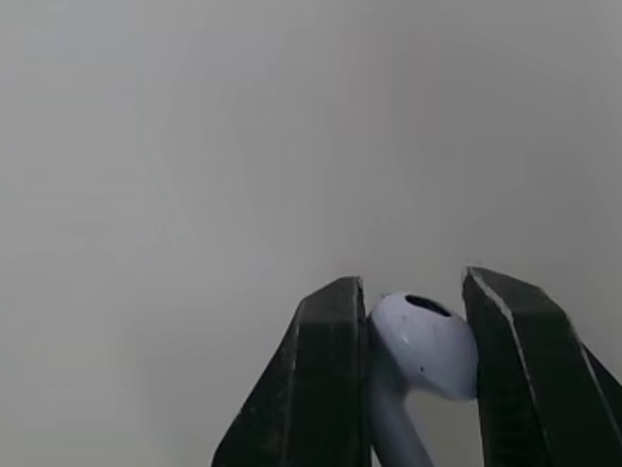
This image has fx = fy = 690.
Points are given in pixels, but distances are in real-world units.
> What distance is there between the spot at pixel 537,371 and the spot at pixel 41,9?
0.109 m.
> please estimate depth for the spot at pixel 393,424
0.085 m.
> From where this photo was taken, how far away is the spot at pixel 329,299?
0.085 m.
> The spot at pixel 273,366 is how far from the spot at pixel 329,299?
0.012 m.
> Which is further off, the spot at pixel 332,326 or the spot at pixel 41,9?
The spot at pixel 41,9.
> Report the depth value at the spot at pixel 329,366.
0.073 m.
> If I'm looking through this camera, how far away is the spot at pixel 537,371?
0.069 m.
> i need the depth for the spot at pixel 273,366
0.077 m.
